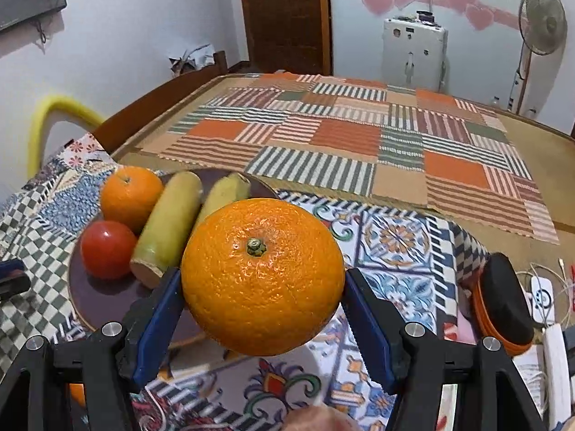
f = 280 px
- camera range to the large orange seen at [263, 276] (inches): 3.6
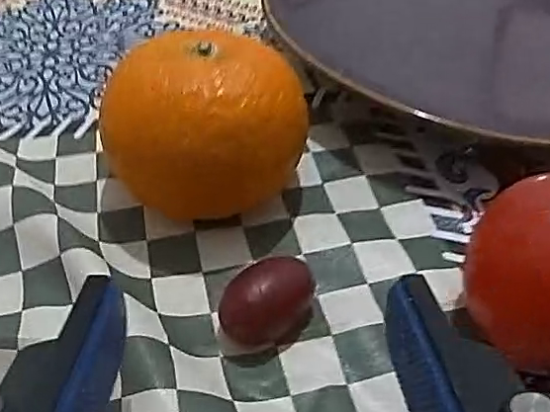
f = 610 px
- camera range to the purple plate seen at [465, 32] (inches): 10.8
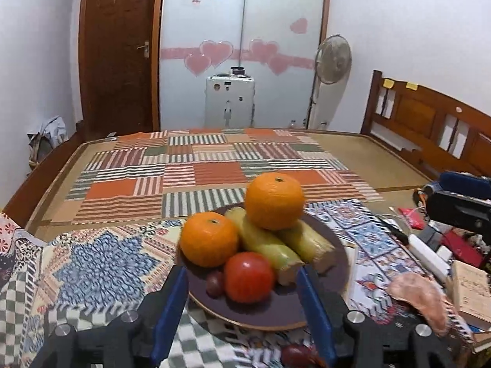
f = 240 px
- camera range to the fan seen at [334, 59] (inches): 58.4
